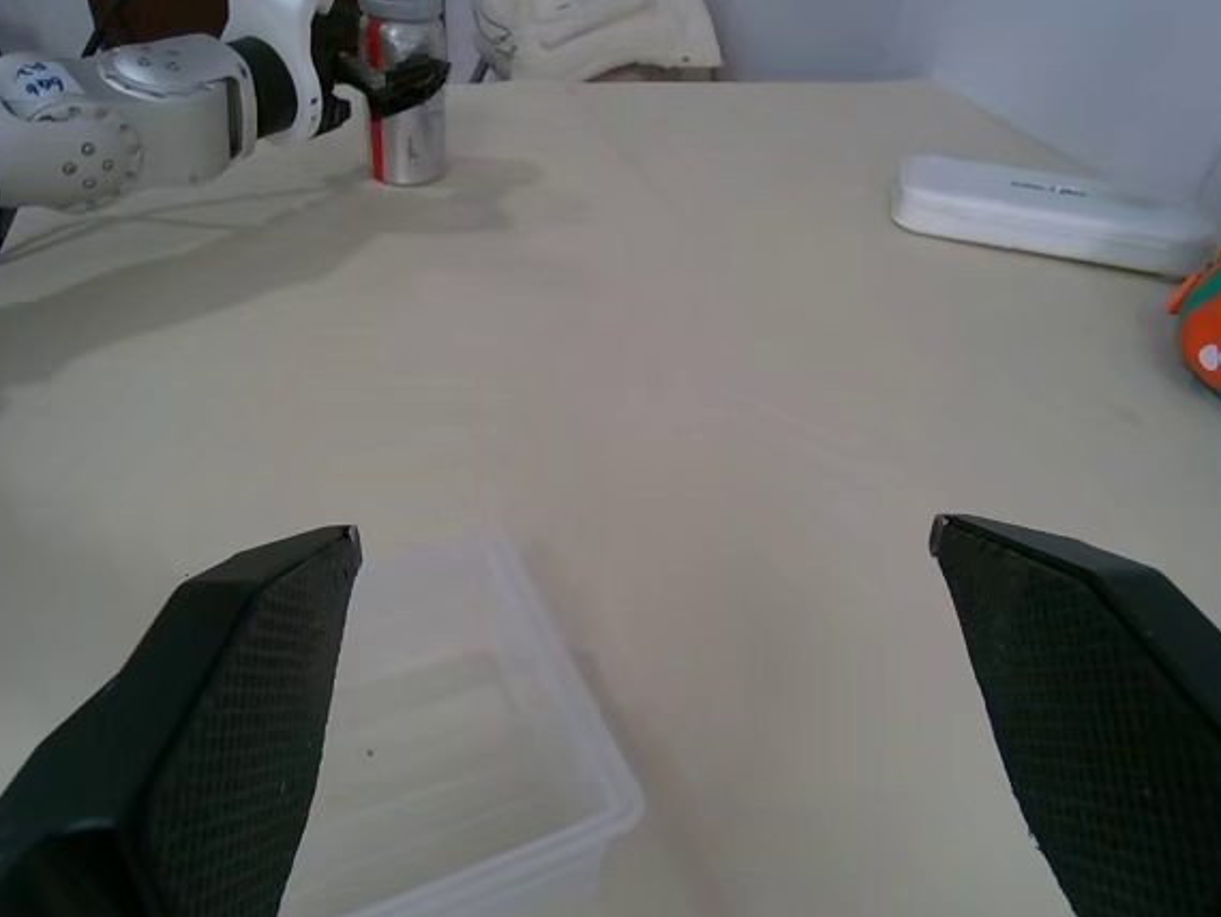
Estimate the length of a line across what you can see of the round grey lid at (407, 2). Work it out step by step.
Real size: about 4.8 cm
Edges: (358, 2), (442, 2)
Size in the image = 442 - 358 = 84 px
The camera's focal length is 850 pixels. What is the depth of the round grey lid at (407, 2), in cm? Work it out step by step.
Depth = focal length * real size / size in the image = 850 * 4.8 / 84 = 48.6 cm
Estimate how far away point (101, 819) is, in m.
0.054
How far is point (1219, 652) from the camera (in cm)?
6.7
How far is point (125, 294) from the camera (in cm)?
41.9
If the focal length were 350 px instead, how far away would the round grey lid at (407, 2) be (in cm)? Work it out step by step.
Depth = focal length * real size / size in the image = 350 * 4.8 / 84 = 20.0 cm
